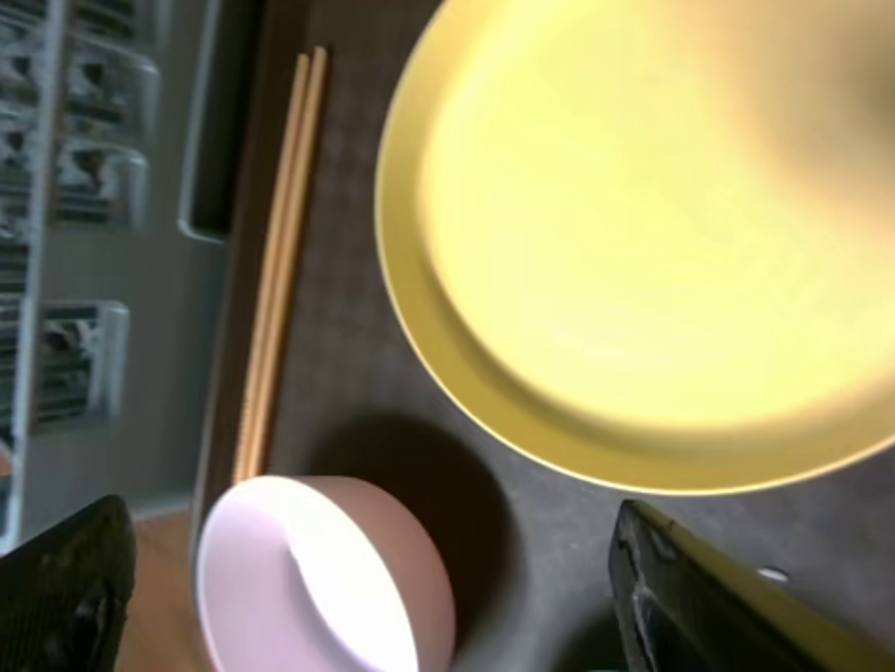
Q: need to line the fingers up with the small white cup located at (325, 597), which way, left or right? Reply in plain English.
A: Relative to the end effector, the small white cup located at (325, 597) falls on the left.
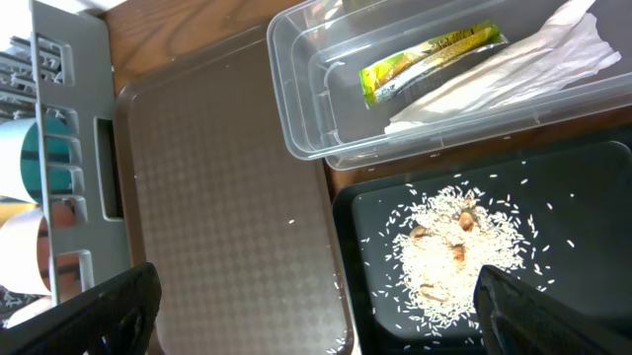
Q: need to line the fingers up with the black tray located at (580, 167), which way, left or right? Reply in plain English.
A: Relative to the end effector, the black tray located at (580, 167) falls on the right.
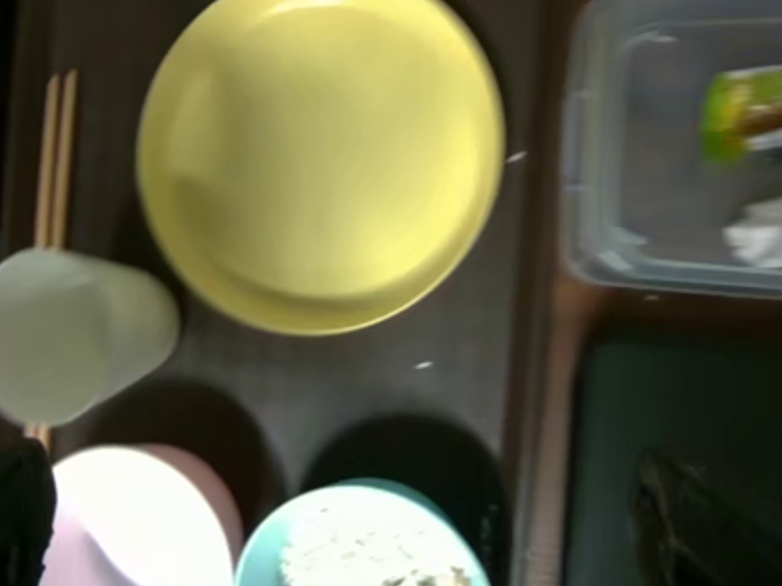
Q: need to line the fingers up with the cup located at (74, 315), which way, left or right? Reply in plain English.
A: Relative to the end effector, the cup located at (74, 315) falls on the left.
